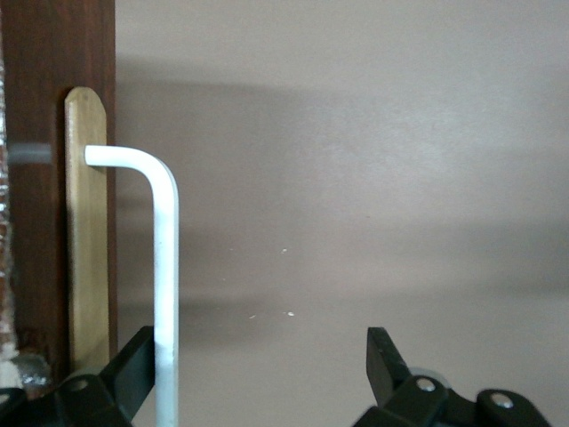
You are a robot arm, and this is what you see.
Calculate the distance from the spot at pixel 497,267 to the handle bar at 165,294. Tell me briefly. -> I get 0.297 meters.
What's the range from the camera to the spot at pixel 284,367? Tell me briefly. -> 0.299 meters from the camera.
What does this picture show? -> A white curved bar is fixed to a light wooden strip on a dark brown panel, with black gripper fingers at the bottom and a plain greyish surface behind.
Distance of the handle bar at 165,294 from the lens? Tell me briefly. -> 0.128 meters from the camera.
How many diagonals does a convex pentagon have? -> Five
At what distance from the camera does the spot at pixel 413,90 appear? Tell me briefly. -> 0.290 meters or so.
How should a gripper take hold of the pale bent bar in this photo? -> Close the jaws around its straight part
